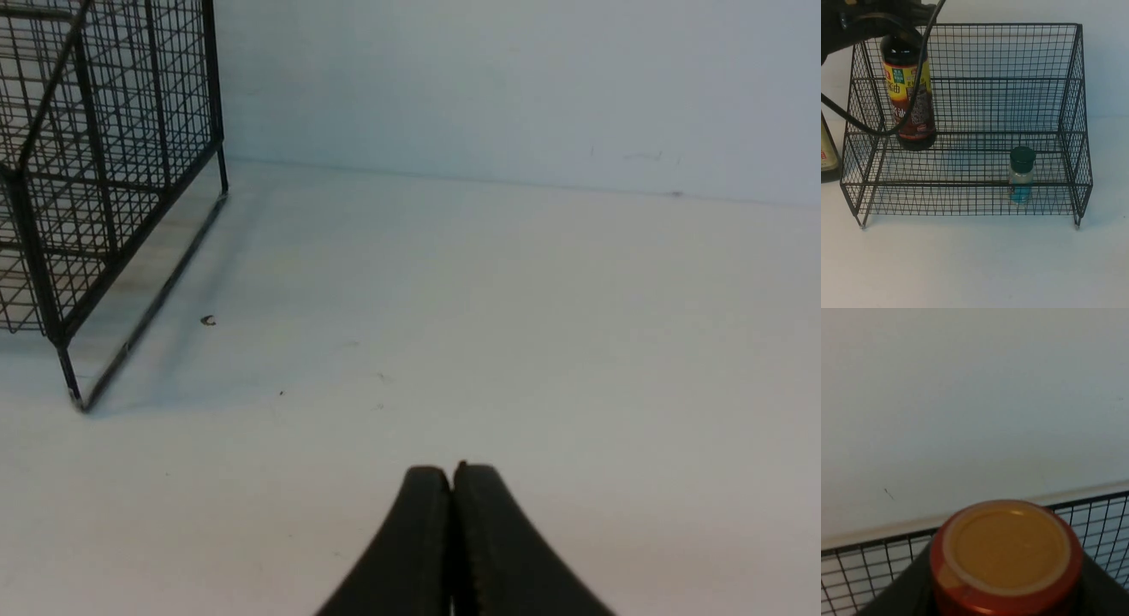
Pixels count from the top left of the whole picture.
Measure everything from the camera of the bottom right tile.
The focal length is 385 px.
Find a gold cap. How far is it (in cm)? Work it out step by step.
Location: (1006, 547)
Edge pixels: (930, 557), (1082, 557)
Size in pixels = 1082 − 930 = 152 px
True size ≈ 3.4 cm
Distance from the camera = focal length × true size / size in pixels = 385 × 3.4 / 152 = 8.6 cm
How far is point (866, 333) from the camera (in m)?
0.20
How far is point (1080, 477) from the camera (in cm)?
31.6
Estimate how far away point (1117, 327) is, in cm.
23.9
